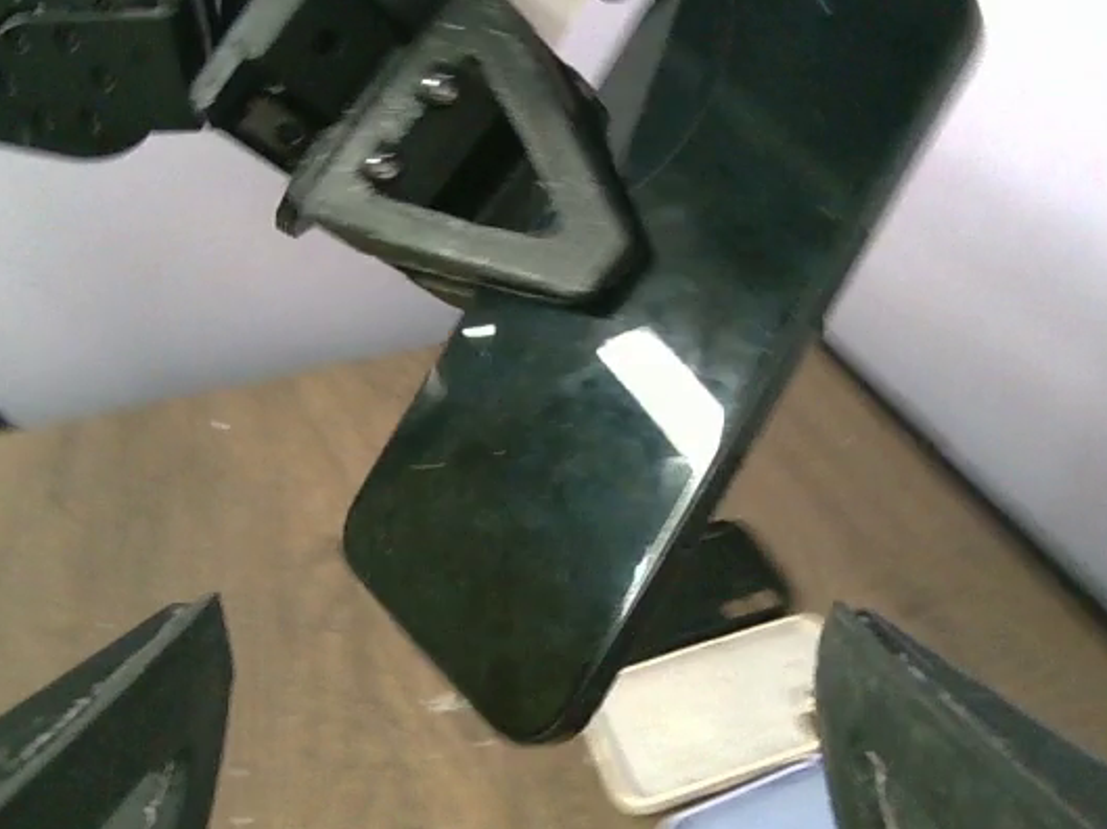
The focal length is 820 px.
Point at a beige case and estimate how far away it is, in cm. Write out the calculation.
Pixel: (714, 714)
Opposite edges: (692, 648), (737, 783)
Size in the image = sqrt((737 - 692)**2 + (783 - 648)**2) = 142 px
True size ~ 7.7 cm
Depth = focal length * true size / size in the image = 820 * 7.7 / 142 = 44.5 cm
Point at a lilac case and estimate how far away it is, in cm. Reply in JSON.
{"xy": [775, 823], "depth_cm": 39.2}
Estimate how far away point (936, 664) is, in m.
0.074
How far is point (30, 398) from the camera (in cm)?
72.7
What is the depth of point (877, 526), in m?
0.545
